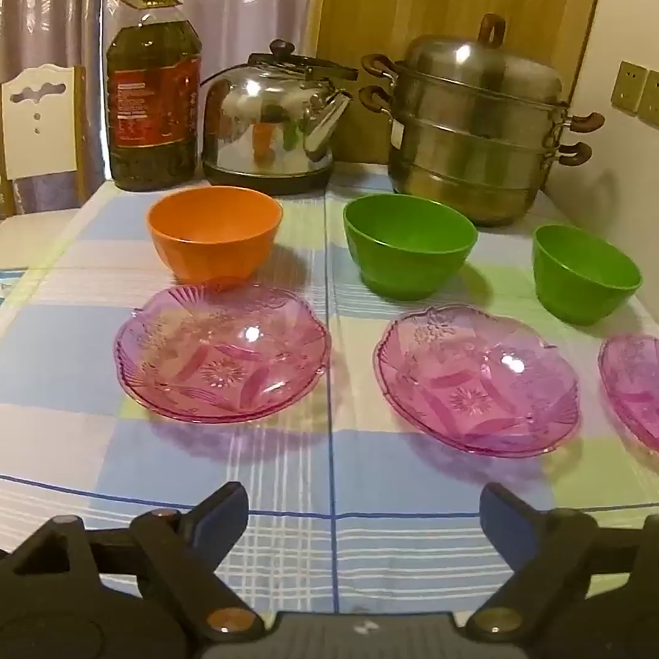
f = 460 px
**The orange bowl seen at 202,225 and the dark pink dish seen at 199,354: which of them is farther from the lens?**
orange bowl

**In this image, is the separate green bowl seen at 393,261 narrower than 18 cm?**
yes

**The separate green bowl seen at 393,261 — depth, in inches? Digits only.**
17.4

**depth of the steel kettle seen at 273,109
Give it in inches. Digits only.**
22.7

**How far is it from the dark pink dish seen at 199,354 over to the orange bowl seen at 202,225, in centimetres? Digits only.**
19.8

